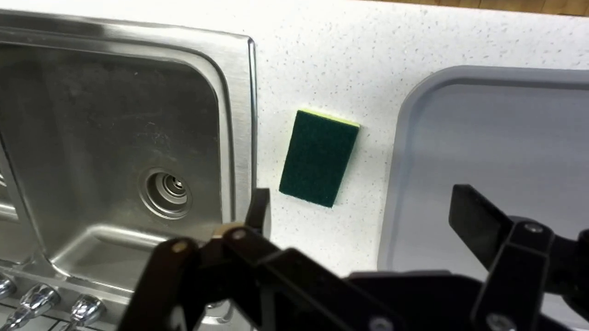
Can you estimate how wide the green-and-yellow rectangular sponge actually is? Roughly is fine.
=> 3 in
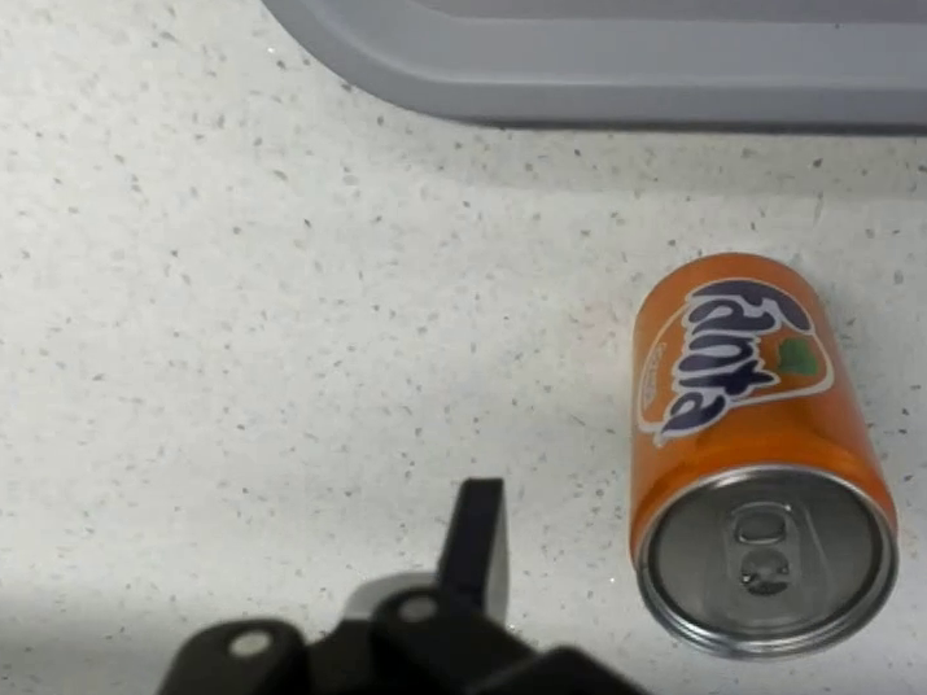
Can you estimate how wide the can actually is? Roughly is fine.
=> 2 in
